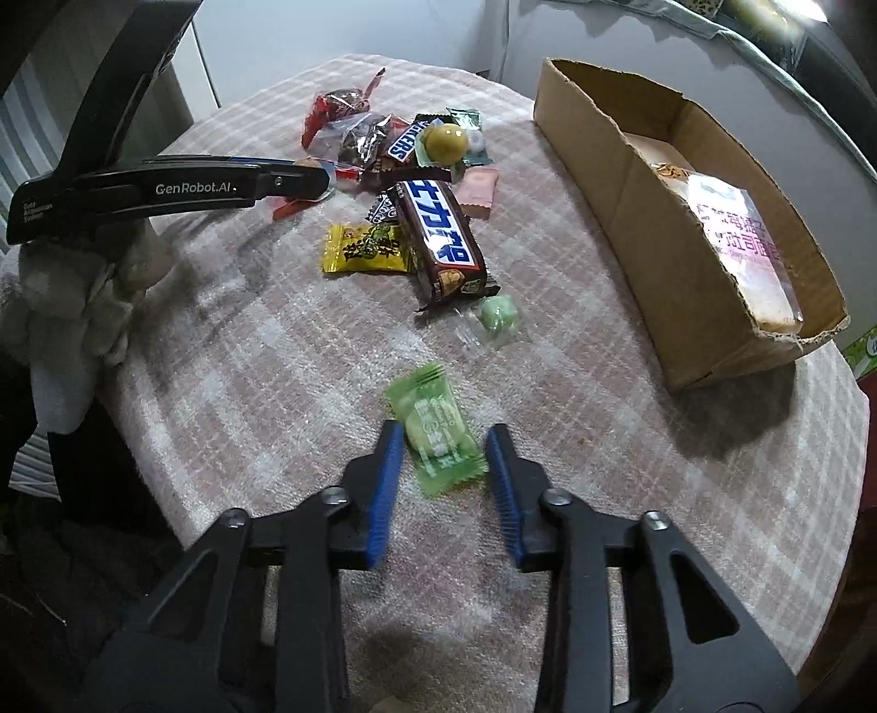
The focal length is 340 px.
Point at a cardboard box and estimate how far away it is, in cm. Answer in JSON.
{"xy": [620, 180], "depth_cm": 14.2}
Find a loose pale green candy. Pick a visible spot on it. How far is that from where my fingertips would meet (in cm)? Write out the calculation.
Where the fingertips would meet: pixel (443, 440), depth ≈ 12.9 cm
Loose pale green candy: pixel (498, 318), depth ≈ 14.0 cm
Forward = object depth − fingertip depth = 14.0 − 12.9 = 1.1 cm
Right of the fingertips ≈ 2.3 cm
Down from the fingertips ≈ -4.8 cm
Straight-line distance = √(forward² + right² + down²) = √(1.1² + 2.3² + (-4.8)²) = 5.4 cm
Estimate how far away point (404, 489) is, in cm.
11.6
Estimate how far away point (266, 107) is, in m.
0.263
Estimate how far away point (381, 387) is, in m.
0.133
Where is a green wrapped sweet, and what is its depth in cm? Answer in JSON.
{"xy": [438, 430], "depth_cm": 12.2}
